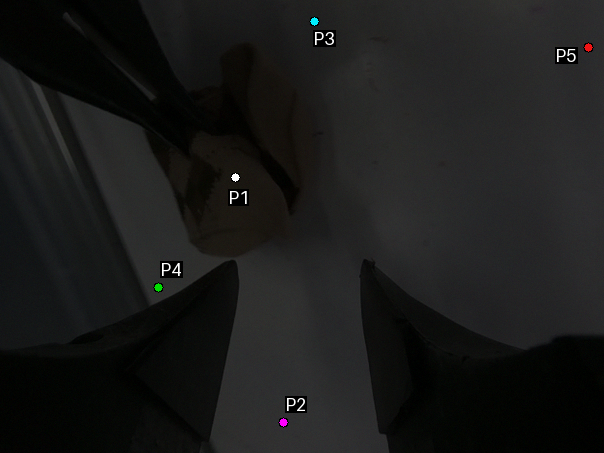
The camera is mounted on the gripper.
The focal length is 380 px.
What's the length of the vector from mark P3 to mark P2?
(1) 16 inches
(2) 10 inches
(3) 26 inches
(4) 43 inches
(2)
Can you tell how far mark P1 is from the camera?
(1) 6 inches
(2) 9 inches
(1)
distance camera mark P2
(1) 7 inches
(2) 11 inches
(2)
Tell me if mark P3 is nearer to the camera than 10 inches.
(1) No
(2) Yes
(2)
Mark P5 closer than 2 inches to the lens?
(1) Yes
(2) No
(2)
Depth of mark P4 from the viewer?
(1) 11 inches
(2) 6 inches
(1)
